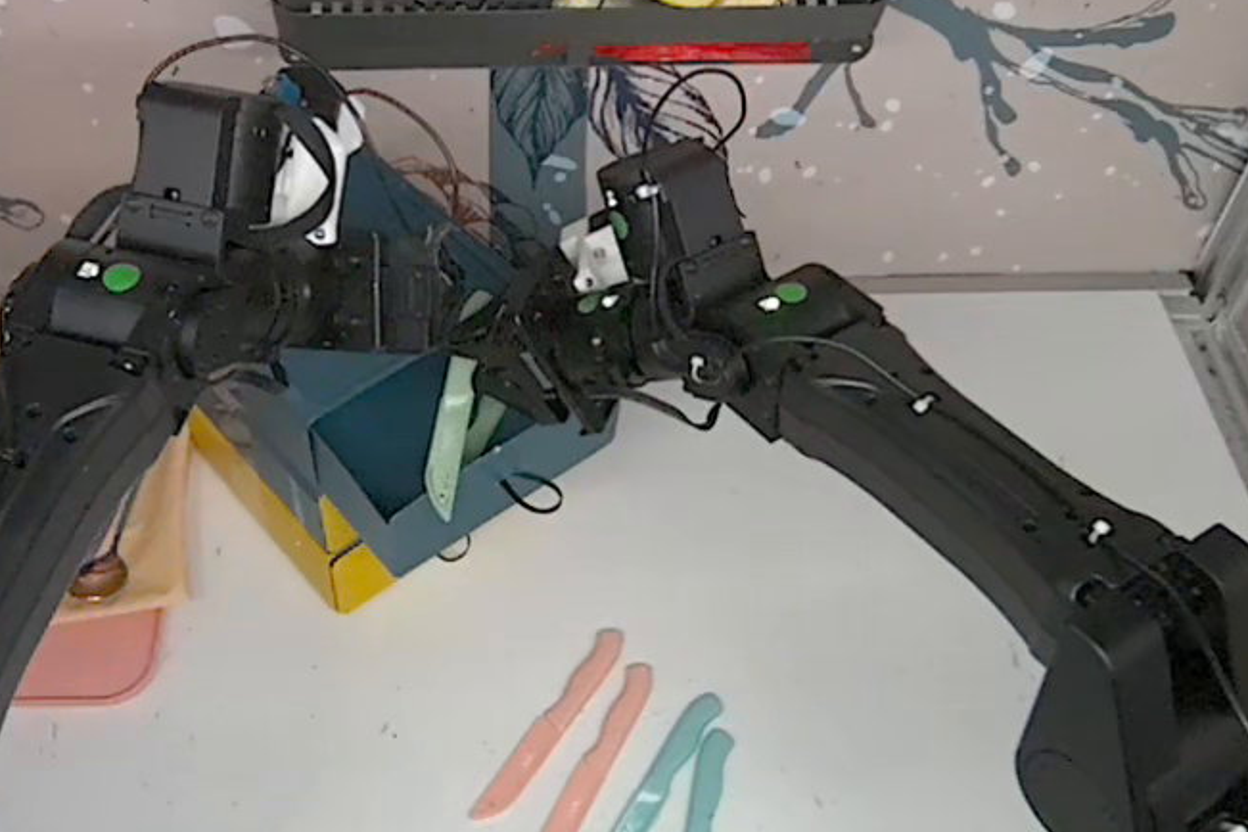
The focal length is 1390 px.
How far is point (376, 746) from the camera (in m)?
0.961
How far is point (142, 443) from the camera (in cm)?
56.4
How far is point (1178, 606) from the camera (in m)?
0.590
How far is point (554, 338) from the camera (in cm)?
80.2
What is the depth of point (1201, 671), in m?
0.588
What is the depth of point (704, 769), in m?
0.939
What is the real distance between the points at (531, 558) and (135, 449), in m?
0.499
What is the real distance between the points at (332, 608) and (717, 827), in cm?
31.0
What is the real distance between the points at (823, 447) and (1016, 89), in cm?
63.8
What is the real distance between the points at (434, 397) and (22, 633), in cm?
38.2
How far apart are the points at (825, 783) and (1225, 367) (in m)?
0.583
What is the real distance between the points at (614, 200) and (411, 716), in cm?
41.7
